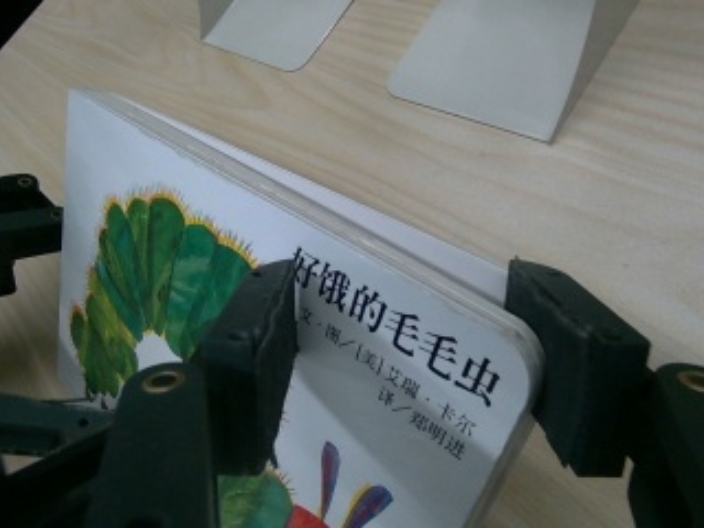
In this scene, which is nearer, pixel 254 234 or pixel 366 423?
pixel 366 423

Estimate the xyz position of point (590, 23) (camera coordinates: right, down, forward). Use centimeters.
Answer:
(7.8, -7.9, 15.5)

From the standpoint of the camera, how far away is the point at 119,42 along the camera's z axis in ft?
1.09

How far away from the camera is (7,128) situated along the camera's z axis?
0.35m

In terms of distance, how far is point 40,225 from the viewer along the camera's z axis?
0.656ft

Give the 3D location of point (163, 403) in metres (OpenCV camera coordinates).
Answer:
(-0.024, 0.018, 0.062)

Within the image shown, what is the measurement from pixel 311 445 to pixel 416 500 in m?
0.03

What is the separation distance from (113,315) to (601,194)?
0.608ft

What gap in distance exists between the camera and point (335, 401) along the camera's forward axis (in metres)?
0.10

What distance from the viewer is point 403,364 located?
3.45 inches

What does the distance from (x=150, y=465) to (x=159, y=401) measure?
0.039 ft

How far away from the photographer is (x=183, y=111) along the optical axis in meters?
0.28

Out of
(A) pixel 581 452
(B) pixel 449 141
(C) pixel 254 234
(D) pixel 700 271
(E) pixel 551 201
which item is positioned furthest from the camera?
(B) pixel 449 141

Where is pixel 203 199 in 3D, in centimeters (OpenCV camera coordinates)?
(-4.0, -1.8, 13.1)

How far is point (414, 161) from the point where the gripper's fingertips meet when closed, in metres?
0.10

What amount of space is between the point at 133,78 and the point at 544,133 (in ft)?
0.85

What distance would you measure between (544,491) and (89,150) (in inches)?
7.69

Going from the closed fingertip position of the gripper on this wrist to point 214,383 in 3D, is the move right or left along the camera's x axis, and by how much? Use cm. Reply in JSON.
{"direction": "left", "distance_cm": 3.1}

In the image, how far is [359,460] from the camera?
95 millimetres

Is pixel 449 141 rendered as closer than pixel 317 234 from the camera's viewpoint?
No

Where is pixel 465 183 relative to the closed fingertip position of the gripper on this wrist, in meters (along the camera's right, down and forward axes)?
(0.035, -0.038, 0.078)

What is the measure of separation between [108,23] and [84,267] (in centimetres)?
24.4

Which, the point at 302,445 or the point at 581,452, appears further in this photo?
the point at 302,445

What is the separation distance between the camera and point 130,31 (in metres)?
0.33

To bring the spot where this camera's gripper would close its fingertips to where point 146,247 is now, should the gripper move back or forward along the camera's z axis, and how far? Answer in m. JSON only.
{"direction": "forward", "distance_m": 0.050}

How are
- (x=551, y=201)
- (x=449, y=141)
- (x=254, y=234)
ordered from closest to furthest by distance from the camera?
(x=254, y=234)
(x=551, y=201)
(x=449, y=141)

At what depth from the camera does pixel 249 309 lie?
80 millimetres
